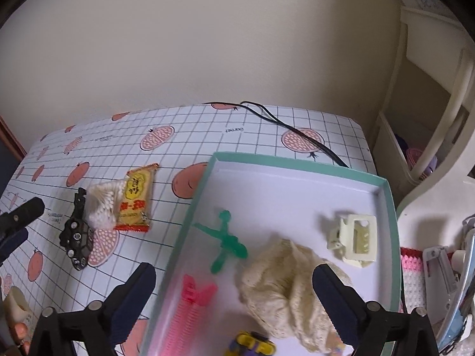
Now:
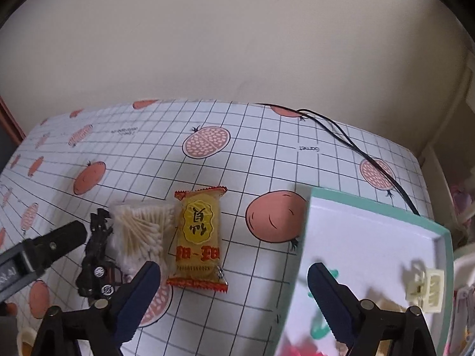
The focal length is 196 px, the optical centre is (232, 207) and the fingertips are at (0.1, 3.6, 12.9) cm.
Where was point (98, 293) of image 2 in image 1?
[72, 241]
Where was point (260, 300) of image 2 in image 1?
[172, 239]
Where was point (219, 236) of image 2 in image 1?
[148, 195]
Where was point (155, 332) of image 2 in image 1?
[105, 269]
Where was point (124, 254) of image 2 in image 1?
[90, 212]
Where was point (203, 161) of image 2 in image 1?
[151, 151]
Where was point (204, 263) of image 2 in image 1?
[134, 211]
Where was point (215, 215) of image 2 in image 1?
[146, 181]
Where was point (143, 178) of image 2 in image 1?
[111, 168]
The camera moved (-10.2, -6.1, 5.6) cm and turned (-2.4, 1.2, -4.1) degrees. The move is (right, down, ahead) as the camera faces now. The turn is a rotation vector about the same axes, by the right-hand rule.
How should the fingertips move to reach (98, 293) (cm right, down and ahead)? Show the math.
Same point in image 1: (72, 241)
Lens distortion: too large to triangulate
Depth ~ 14.5 cm
Right of the camera ~ -13.0 cm
Down from the camera ~ 8.4 cm
From the fingertips = (right, down, depth) - fingertips = (-13.0, 8.4, 14.5) - (0.1, 3.6, 12.9) = (-13.1, 4.8, 1.6) cm
Between the fingers? no
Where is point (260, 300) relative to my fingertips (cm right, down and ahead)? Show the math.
Same point in image 1: (172, 239)
Lens distortion: small
With the camera's turn undone = (172, 239) rotated by (2.4, -1.2, 4.1) degrees = (166, 226)
Shift in x = 166 - 260 = -94 px
Pixels from centre = 166 - 232 = -66 px
Depth = (focal length * move right - pixels from centre * move ahead) / shift = (196 * (-10.2) - (-66) * 5.6) / (-94) = (-1999.2 - (-369.6)) / (-94) = -1629.6 / (-94) = 17.3 cm
Right of the camera ~ 2.7 cm
Down from the camera ~ 8.9 cm
From the fingertips = (right, down, depth) - fingertips = (2.7, 8.9, 17.3) - (0.1, 3.6, 12.9) = (2.6, 5.3, 4.4) cm
Between the fingers? no
